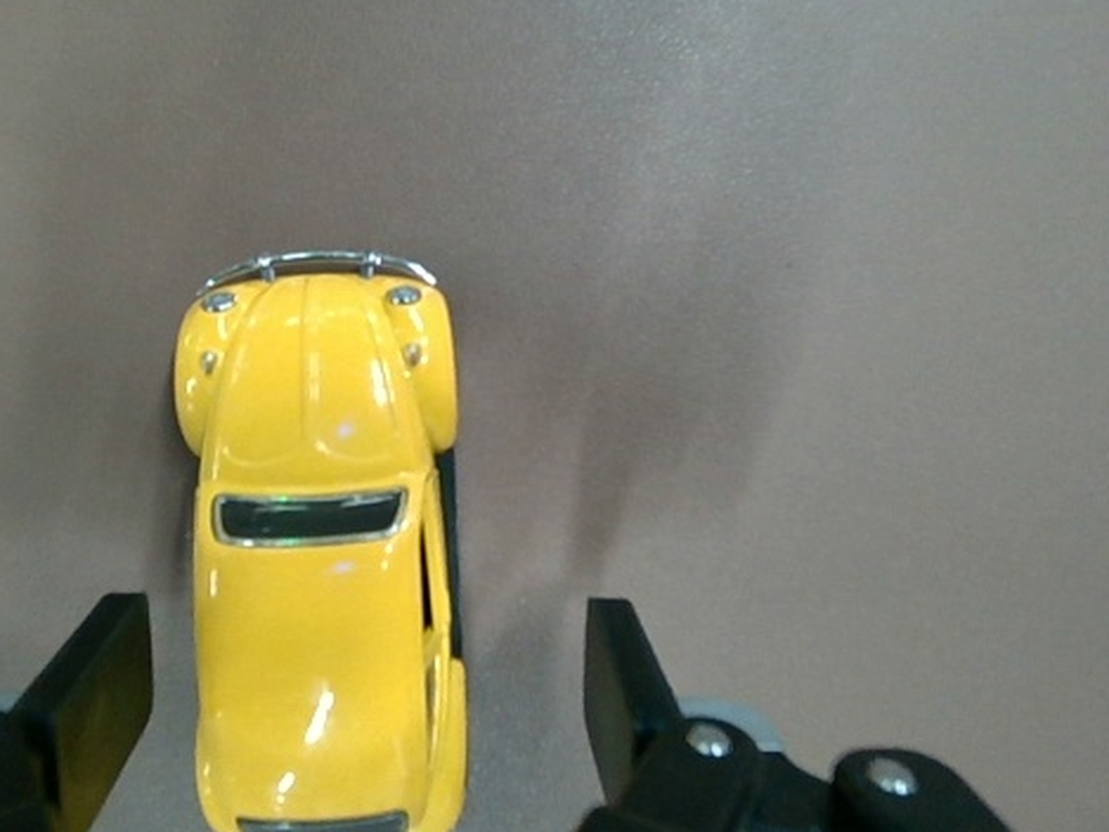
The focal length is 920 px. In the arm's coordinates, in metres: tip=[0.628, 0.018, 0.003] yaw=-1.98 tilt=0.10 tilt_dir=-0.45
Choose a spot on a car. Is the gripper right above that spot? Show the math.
Car: at (318, 556)
Where the gripper would land: (375, 632)
Offset right in the picture ≈ -0.007 m
Offset up in the picture ≈ 0.021 m
Picture right, in the arm's axes = (cos(yaw), sin(yaw)) = (cos(-1.98), sin(-1.98)) = (-0.398, -0.917)
Picture up, in the arm's axes = (-sin(yaw), cos(yaw)) = (0.917, -0.398)
Move = offset right × picture right + offset up × picture up = -0.007 × (-0.398, -0.917) + 0.021 × (0.917, -0.398) = (0.022, -0.002) m
Goal = tip + move = (0.628, 0.018) + (0.022, -0.002) = (0.650, 0.016) m
Distance to move = √(0.022² + (-0.002)²) = 0.022 m
Lined up (within 0.02 m)? 0.022 ≥ 0.02, so no
